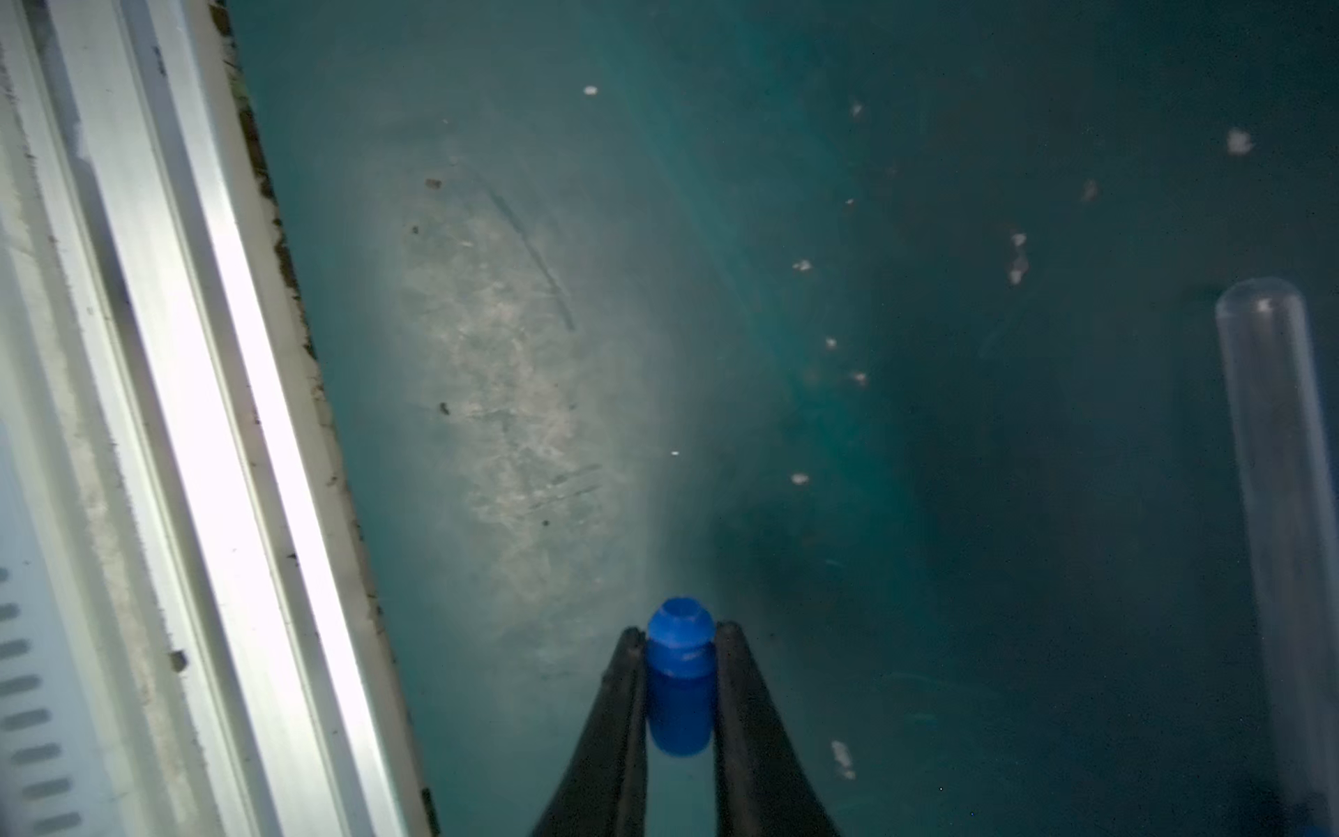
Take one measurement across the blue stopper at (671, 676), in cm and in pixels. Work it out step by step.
Real size ≈ 1.2 cm
Edge pixels: (648, 676), (715, 676)
Apparent size = 715 − 648 = 67 px
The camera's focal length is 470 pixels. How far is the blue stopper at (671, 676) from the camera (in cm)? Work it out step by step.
Distance from the camera = focal length × real size ÷ apparent size = 470 × 1.2 ÷ 67 = 8.4 cm
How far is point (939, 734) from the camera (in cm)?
13.4
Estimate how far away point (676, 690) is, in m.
0.08
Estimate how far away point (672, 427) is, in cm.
13.4
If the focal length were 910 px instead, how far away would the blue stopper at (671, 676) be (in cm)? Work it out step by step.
Distance from the camera = focal length × real size ÷ apparent size = 910 × 1.2 ÷ 67 = 16.3 cm
